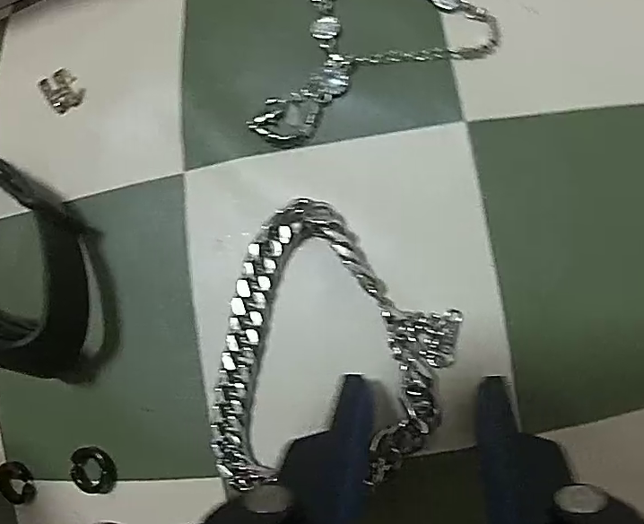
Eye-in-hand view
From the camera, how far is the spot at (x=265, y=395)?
Depth: 13.5 centimetres.
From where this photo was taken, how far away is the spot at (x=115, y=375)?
The camera is 14.3 centimetres from the spot at (x=115, y=375).
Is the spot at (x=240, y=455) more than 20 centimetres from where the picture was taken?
no
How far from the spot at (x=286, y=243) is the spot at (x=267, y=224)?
About 0.7 centimetres.
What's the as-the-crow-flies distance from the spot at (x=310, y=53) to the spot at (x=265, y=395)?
Somewhere around 9.2 centimetres.
